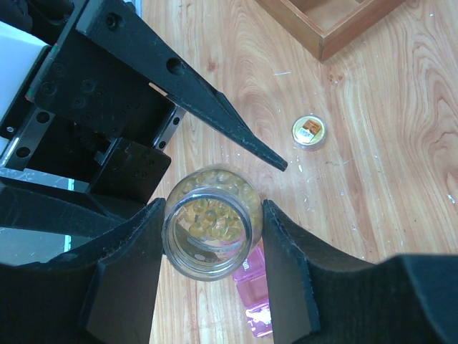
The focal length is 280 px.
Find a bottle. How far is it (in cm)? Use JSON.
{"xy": [212, 229], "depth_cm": 12.3}
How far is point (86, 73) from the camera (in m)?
0.13
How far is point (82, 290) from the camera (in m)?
0.06
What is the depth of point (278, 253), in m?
0.10
